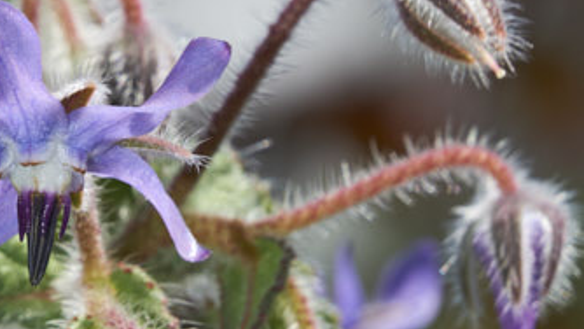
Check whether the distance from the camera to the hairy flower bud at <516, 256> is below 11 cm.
No
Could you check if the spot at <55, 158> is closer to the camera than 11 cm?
No
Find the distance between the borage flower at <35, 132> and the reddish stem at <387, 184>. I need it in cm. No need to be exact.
3 cm
